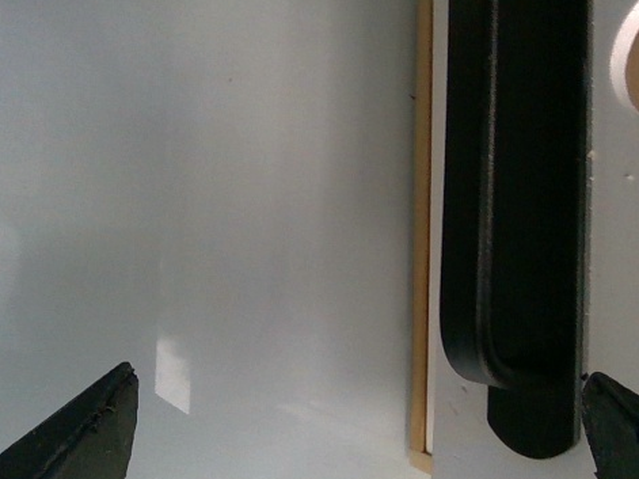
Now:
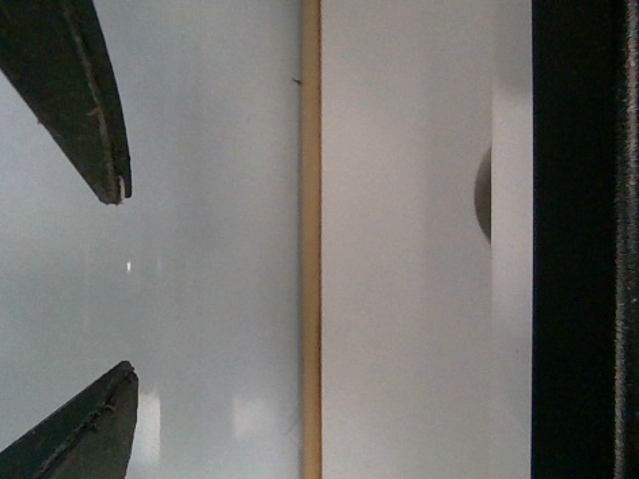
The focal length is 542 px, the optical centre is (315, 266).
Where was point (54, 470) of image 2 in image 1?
on the gripper
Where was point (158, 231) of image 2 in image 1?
[335, 202]
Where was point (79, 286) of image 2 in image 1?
[294, 232]
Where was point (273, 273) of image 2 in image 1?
[397, 236]
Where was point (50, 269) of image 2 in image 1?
[281, 220]
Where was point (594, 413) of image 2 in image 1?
on the gripper
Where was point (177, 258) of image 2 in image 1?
[345, 220]
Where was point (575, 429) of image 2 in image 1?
on the gripper
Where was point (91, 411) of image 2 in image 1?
on the gripper
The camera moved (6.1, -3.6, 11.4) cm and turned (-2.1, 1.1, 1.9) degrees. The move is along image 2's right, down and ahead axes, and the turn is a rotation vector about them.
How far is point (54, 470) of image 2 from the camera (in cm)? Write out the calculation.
In image 1: it moves with the camera, so can't triangulate
Estimated depth: about 7.3 cm
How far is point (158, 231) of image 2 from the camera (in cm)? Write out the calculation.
In image 1: (335, 202)
Lens distortion: small
Corrected for the turn = (335, 202) rotated by (2.1, -1.1, -1.9) degrees = (322, 181)
Disparity in x = 322 - 158 = 164 px
Pixels from centre = 322 - 315 = 7 px
Depth = (focal length * move right - pixels from centre * move ahead) / disparity = (542 * 6.1 - 7 * 11.4) / 164 = (3306.2 - 79.8) / 164 = 3226.4 / 164 = 19.7 cm
